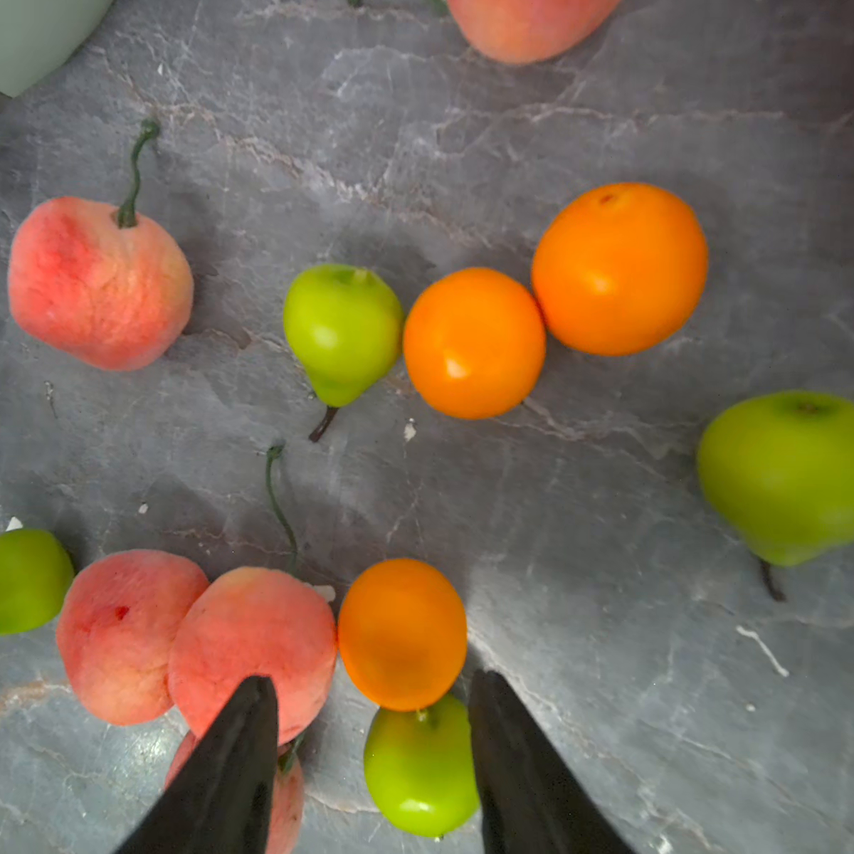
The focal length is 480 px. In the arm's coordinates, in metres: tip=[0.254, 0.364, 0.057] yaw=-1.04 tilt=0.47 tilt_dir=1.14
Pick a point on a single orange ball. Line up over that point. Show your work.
Single orange ball: pixel (401, 632)
Where the gripper would land: (388, 647)
Gap right in the image ≈ 0.003 m
Gap up in the image ≈ 0.003 m
Image right, in the arm's axes = (cos(yaw), sin(yaw)) = (cos(-1.04), sin(-1.04)) = (0.506, -0.862)
Image up, in the arm's axes = (-sin(yaw), cos(yaw)) = (0.862, 0.506)
Move = gap right * image right + gap up * image up = 0.003 * (0.506, -0.862) + 0.003 * (0.862, 0.506) = (0.004, -0.001) m
Goal = tip + move = (0.254, 0.364) + (0.004, -0.001) = (0.258, 0.363) m
Distance to move = sqrt(0.004^2 + (-0.001)^2) = 0.004 m
Already lined up (within 0.02 m)? 0.004 < 0.02, so yes
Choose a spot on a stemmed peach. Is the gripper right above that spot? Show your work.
Stemmed peach: pixel (102, 285)
Where the gripper would land: (388, 647)
Gap right in the image ≈ -0.067 m
Gap up in the image ≈ 0.080 m
Image right, in the arm's axes = (cos(yaw), sin(yaw)) = (cos(-1.04), sin(-1.04)) = (0.506, -0.862)
Image up, in the arm's axes = (-sin(yaw), cos(yaw)) = (0.862, 0.506)
Move = gap right * image right + gap up * image up = -0.067 * (0.506, -0.862) + 0.080 * (0.862, 0.506) = (0.035, 0.098) m
Goal = tip + move = (0.254, 0.364) + (0.035, 0.098) = (0.289, 0.462) m
Distance to move = sqrt(0.035^2 + 0.098^2) = 0.104 m
Lined up (within 0.02 m)? 0.104 >= 0.02, so no
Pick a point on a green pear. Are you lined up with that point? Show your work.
Green pear: pixel (420, 766)
Where the gripper would land: (388, 647)
Gap right in the image ≈ 0.008 m
Gap up in the image ≈ -0.028 m
Image right, in the arm's axes = (cos(yaw), sin(yaw)) = (cos(-1.04), sin(-1.04)) = (0.506, -0.862)
Image up, in the arm's axes = (-sin(yaw), cos(yaw)) = (0.862, 0.506)
Move = gap right * image right + gap up * image up = 0.008 * (0.506, -0.862) + (-0.028) * (0.862, 0.506) = (-0.020, -0.021) m
Goal = tip + move = (0.254, 0.364) + (-0.020, -0.021) = (0.234, 0.343) m
Distance to move = sqrt((-0.020)^2 + (-0.021)^2) = 0.029 m
Lined up (within 0.02 m)? 0.029 >= 0.02, so no
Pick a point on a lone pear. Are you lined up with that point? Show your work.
Lone pear: pixel (804, 477)
Where the gripper would land: (388, 647)
Gap right in the image ≈ 0.080 m
Gap up in the image ≈ 0.041 m
Image right, in the arm's axes = (cos(yaw), sin(yaw)) = (cos(-1.04), sin(-1.04)) = (0.506, -0.862)
Image up, in the arm's axes = (-sin(yaw), cos(yaw)) = (0.862, 0.506)
Move = gap right * image right + gap up * image up = 0.080 * (0.506, -0.862) + 0.041 * (0.862, 0.506) = (0.076, -0.048) m
Goal = tip + move = (0.254, 0.364) + (0.076, -0.048) = (0.330, 0.316) m
Distance to move = sqrt(0.076^2 + (-0.048)^2) = 0.090 m
Lined up (within 0.02 m)? 0.090 >= 0.02, so no
